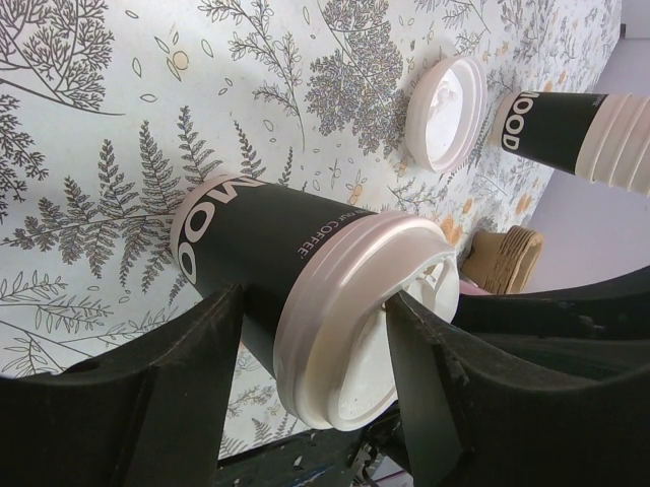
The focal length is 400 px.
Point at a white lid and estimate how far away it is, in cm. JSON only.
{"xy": [332, 367], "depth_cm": 12.7}
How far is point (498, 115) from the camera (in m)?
0.436
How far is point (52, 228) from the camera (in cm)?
15.7
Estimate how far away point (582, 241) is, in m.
0.729
